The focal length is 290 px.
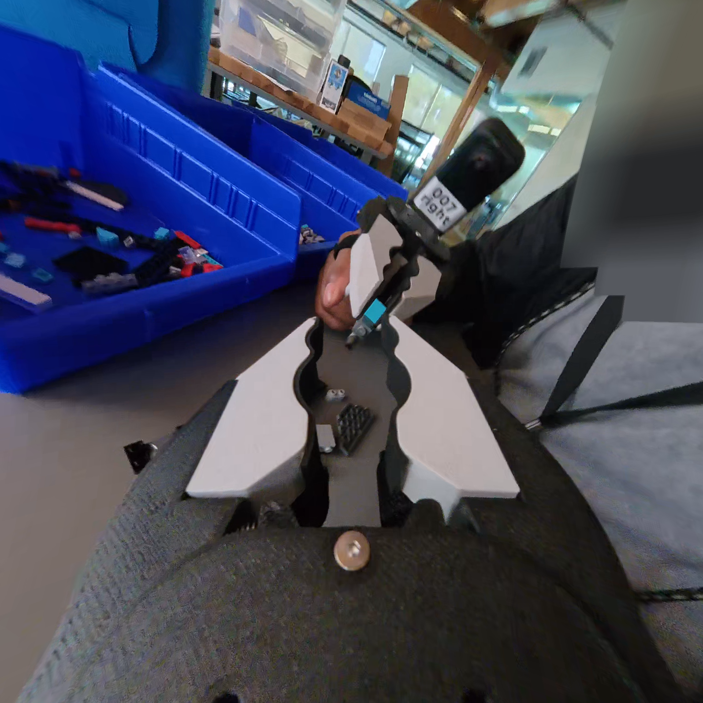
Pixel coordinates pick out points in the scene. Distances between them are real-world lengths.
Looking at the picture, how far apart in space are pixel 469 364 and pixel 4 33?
0.536 meters

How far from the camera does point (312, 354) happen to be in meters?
0.106

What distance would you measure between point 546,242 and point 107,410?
16.76 inches

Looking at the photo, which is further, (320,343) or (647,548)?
(647,548)

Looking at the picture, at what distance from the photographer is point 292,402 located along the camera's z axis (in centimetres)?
8.6

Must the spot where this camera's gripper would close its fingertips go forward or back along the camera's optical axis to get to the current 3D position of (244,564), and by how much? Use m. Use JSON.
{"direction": "back", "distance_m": 0.104}

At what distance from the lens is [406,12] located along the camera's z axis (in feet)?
14.812

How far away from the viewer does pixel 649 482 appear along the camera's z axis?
0.617 feet

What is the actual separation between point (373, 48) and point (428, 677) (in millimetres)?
7083

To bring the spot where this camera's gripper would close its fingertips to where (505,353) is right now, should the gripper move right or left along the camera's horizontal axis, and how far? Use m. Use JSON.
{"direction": "right", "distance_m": 0.189}

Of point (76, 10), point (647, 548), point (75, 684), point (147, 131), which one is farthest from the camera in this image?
point (76, 10)

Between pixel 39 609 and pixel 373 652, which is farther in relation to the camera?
pixel 39 609

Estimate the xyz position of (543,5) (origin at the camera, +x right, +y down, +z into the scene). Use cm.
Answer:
(242.2, -435.8, 371.3)

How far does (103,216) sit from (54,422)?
230 millimetres

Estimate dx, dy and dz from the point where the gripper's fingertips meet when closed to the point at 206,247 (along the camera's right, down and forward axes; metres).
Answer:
(-0.150, -0.091, 0.151)

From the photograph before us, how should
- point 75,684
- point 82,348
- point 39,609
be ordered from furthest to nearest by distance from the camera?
1. point 82,348
2. point 39,609
3. point 75,684

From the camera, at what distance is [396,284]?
9.79 inches

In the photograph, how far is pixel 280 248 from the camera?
0.886 ft

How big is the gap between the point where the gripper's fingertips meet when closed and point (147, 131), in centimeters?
30.1

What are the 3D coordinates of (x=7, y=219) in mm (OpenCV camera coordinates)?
(-269, -104, 231)

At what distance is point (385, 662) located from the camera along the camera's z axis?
39 millimetres

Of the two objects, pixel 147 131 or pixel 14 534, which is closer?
pixel 14 534

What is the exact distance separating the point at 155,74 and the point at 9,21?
124 mm

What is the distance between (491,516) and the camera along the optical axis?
0.059 meters

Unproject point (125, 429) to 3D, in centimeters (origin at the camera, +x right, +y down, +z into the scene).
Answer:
(-12.4, 4.3, 16.2)

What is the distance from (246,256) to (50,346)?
0.181 meters

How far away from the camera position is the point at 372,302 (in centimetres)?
16.8
